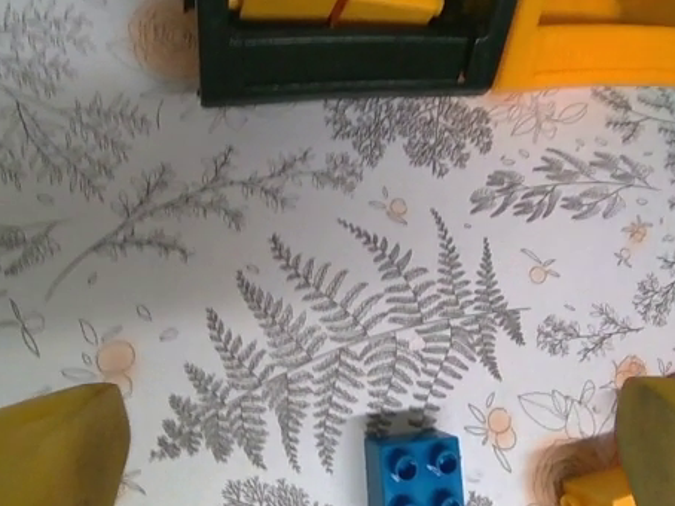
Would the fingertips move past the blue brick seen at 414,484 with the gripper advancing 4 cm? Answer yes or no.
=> no
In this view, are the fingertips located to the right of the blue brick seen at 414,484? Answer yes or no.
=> no
